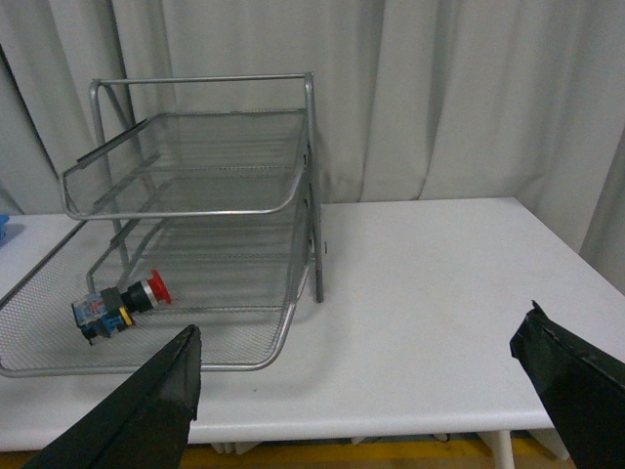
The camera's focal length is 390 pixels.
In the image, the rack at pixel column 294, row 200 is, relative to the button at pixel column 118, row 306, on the right.
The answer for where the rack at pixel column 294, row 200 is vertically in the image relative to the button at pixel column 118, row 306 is up.
